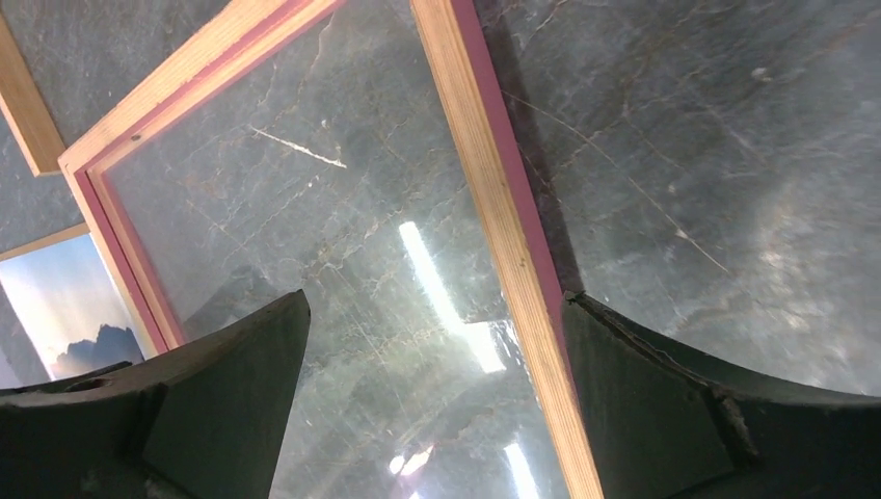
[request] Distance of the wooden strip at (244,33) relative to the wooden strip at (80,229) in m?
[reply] 0.296 m
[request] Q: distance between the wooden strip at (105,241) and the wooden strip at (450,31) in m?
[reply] 0.320 m
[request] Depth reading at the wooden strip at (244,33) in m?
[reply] 0.211 m
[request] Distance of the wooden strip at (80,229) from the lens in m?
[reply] 0.390 m
